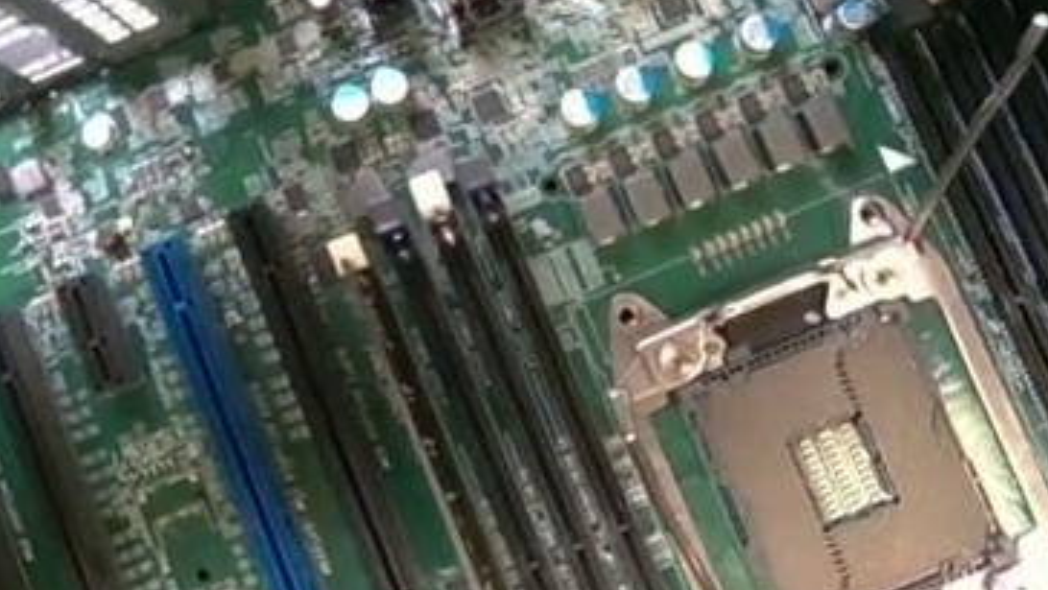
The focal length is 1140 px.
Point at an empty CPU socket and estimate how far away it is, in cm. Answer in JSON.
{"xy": [839, 473], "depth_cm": 24.0}
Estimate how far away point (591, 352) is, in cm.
24.7
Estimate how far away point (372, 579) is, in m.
0.235
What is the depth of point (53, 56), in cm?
24.2
